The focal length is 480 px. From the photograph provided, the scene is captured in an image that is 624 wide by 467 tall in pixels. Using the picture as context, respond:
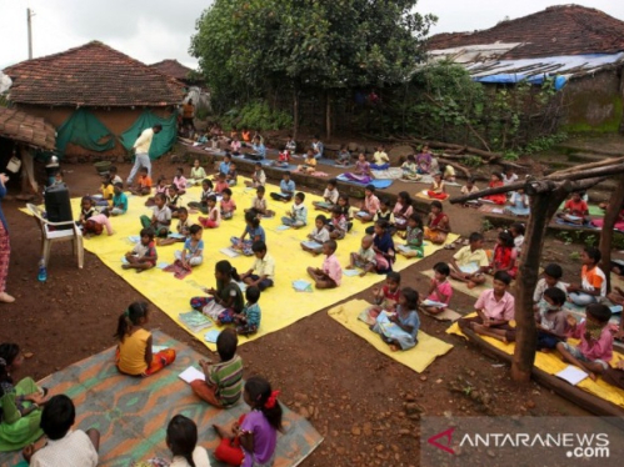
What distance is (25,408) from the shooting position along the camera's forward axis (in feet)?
13.1

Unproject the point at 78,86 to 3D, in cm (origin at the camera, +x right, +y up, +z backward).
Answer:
(-831, 522, -1672)

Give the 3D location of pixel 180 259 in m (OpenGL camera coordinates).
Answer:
(-2.17, -0.42, -7.81)

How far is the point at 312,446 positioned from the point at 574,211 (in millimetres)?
8527

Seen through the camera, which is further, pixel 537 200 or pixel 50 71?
pixel 50 71

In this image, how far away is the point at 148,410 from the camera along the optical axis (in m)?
4.35

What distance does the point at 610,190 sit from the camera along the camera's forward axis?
12.3 meters

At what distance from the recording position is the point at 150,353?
15.8 ft

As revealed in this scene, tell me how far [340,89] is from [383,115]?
1870 millimetres

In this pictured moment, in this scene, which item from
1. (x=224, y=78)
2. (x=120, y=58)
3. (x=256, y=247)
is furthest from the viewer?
(x=224, y=78)

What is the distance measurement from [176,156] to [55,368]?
43.2 feet

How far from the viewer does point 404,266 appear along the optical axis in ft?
27.8

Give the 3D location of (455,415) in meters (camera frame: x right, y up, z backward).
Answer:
(1.39, -1.77, -4.71)

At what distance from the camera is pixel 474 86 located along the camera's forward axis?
1623 cm

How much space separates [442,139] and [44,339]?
1440 cm

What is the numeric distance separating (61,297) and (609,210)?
25.9 feet

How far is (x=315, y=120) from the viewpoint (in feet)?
64.2

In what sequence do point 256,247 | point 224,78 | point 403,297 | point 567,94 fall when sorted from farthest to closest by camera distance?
point 224,78 > point 567,94 > point 256,247 > point 403,297

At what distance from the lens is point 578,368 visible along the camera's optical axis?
205 inches

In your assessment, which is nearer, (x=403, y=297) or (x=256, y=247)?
(x=403, y=297)

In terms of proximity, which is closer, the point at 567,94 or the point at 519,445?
the point at 519,445

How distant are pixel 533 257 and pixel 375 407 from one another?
2185mm

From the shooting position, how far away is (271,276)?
23.8 ft
